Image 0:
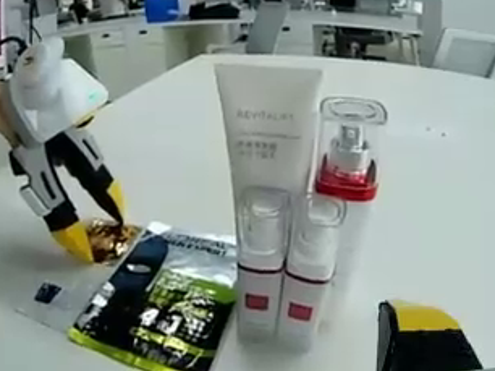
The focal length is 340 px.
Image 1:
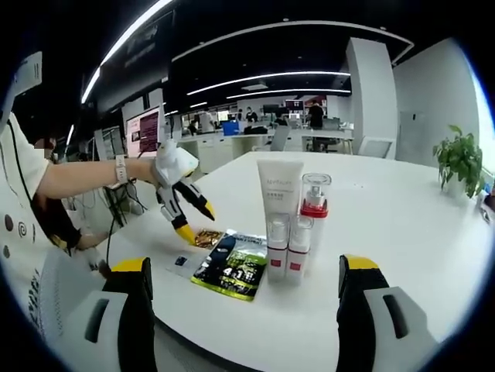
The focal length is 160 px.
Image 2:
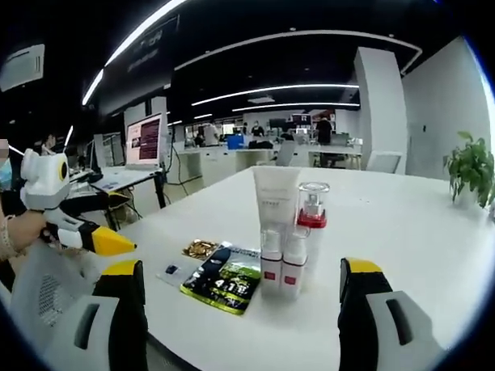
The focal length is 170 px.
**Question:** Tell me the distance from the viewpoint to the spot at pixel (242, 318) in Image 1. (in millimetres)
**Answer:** Approximately 175 millimeters.

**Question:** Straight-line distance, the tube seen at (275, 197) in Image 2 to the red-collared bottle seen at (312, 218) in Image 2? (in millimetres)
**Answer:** Approximately 53 millimeters.

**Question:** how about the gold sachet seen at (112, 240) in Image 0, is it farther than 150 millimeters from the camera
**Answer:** Yes.

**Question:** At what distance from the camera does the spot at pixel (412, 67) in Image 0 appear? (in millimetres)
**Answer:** Approximately 964 millimeters.

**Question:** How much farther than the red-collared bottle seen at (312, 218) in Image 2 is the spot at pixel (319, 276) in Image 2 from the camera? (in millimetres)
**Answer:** Approximately 50 millimeters.

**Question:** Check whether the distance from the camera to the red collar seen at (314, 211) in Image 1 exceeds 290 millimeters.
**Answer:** No.

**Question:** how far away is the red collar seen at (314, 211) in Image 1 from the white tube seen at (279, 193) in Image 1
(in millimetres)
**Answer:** Approximately 50 millimeters.

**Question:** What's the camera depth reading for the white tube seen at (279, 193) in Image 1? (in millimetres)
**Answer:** Approximately 210 millimeters.

